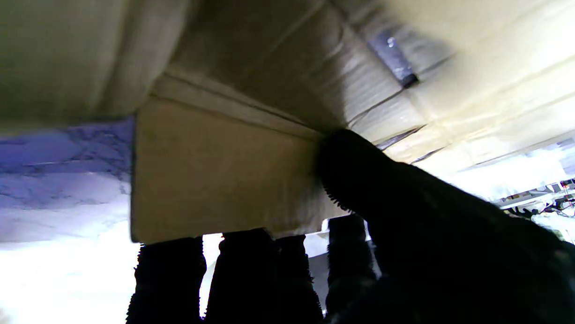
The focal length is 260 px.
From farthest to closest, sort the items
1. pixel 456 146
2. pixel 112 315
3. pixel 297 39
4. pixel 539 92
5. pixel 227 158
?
1. pixel 112 315
2. pixel 456 146
3. pixel 539 92
4. pixel 227 158
5. pixel 297 39

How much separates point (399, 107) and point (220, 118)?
0.204 feet

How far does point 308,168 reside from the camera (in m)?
0.098

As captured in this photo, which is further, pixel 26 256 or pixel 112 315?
pixel 112 315

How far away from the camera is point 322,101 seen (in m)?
0.073

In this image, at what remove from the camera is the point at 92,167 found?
0.278ft

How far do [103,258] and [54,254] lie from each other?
5.6 centimetres

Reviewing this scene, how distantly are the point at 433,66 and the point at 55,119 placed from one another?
0.097 metres

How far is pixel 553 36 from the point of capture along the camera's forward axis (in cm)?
7.3

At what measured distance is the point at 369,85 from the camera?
7.1cm

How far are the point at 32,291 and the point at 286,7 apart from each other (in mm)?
603

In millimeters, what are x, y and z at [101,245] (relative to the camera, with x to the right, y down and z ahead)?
(-140, 63, 190)

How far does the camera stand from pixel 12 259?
0.556 ft

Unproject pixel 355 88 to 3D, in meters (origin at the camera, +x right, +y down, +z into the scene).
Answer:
(0.019, -0.020, 0.071)

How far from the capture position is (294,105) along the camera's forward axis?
7.1 cm

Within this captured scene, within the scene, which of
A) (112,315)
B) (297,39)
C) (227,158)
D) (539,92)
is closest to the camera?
(297,39)

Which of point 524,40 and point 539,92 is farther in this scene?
point 539,92

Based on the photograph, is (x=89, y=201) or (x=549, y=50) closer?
(x=549, y=50)

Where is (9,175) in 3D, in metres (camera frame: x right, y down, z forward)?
(-0.086, 0.004, 0.077)

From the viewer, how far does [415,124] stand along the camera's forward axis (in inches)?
4.32

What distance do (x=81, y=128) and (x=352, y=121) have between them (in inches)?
3.15

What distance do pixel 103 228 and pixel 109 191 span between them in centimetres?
6.4

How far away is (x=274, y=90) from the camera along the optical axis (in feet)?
0.207
